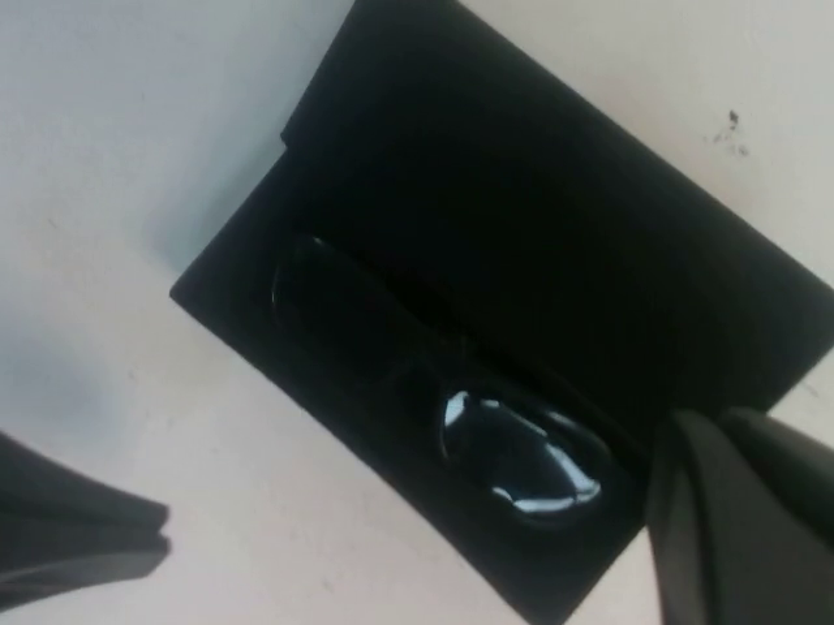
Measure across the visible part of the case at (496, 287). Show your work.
Real span ≈ 14.9 cm
Opposite edges: (297, 107), (654, 431)
Span in the image = sqrt((654 - 297)^2 + (431 - 107)^2) = 482 px
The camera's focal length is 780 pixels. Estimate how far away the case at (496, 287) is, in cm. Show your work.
Distance from the camera = focal length * real span / span in the image = 780 * 14.9 / 482 = 24.1 cm
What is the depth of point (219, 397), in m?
0.294
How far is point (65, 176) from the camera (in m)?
0.312
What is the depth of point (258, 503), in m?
0.288
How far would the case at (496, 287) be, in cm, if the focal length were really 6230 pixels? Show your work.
Distance from the camera = focal length * real span / span in the image = 6230 * 14.9 / 482 = 192.6 cm
